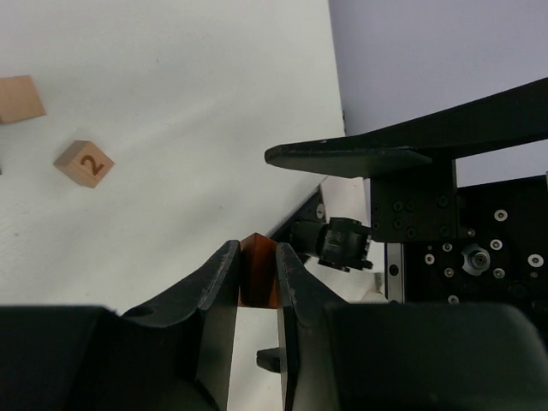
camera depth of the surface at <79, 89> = 0.295 meters
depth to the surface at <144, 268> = 0.377 meters
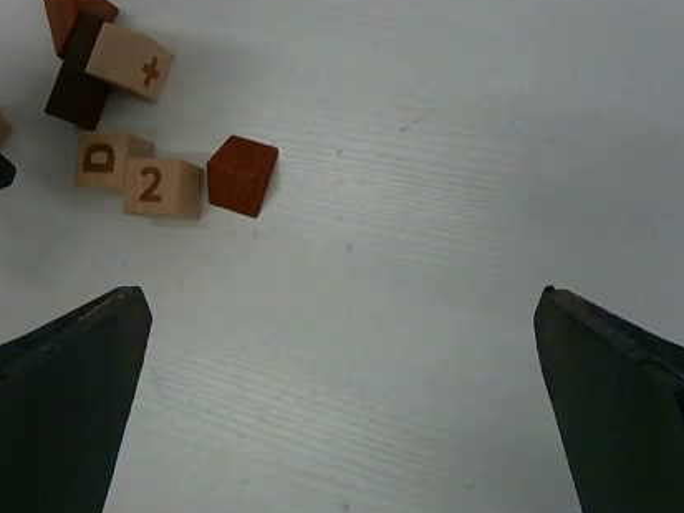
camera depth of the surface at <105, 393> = 0.125 meters
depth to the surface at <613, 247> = 0.317 meters
